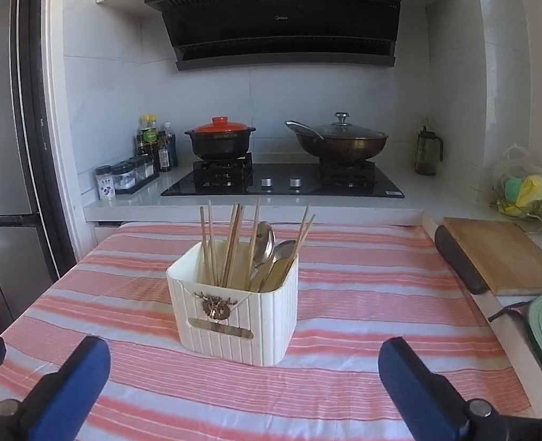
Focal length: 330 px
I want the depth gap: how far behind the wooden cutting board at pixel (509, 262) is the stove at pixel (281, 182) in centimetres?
Approx. 56.8cm.
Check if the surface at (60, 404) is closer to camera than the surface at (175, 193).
Yep.
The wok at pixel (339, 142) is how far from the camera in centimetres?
Approx. 96.6cm.
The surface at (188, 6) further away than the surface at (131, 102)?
Nope.
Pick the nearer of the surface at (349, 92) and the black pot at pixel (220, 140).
The black pot at pixel (220, 140).
